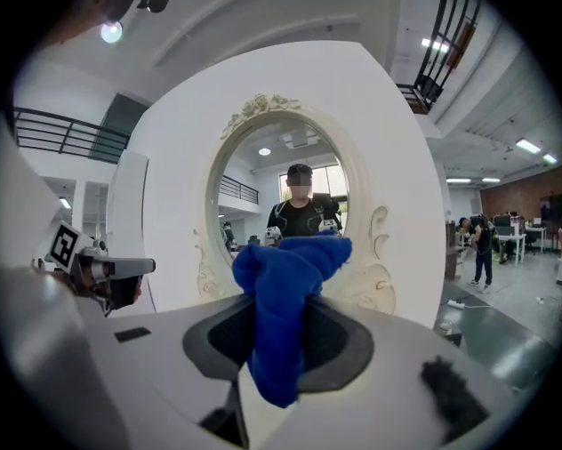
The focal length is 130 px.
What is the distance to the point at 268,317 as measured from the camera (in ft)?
0.268

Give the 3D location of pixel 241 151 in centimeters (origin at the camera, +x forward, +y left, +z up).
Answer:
(45.6, 14.7, 27.4)

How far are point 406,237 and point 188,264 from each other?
81.8cm

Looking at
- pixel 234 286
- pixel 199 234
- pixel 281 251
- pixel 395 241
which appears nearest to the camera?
pixel 281 251

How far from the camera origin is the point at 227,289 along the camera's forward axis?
1.346 feet

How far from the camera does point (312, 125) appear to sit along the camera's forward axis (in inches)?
13.01

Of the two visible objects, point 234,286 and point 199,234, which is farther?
point 199,234

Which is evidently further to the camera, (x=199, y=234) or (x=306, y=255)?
(x=199, y=234)

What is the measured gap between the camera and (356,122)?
0.281 meters

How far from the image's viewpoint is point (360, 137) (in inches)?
10.92

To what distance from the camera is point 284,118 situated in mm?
372

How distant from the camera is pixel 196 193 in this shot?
0.535 metres

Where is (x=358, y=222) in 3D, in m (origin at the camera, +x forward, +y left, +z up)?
(0.274, -0.173, 0.005)

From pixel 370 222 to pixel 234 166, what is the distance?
18.71 inches

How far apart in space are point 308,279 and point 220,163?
0.513 metres

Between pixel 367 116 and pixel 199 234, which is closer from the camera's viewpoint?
pixel 367 116

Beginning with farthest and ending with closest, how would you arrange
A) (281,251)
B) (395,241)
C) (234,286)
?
(234,286) > (395,241) > (281,251)

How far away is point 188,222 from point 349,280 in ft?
2.173

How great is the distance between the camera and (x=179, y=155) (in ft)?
2.015

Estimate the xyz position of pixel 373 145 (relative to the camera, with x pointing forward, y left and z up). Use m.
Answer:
(0.269, -0.232, 0.201)

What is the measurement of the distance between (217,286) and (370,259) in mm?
485

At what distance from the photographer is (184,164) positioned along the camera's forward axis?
0.586 metres
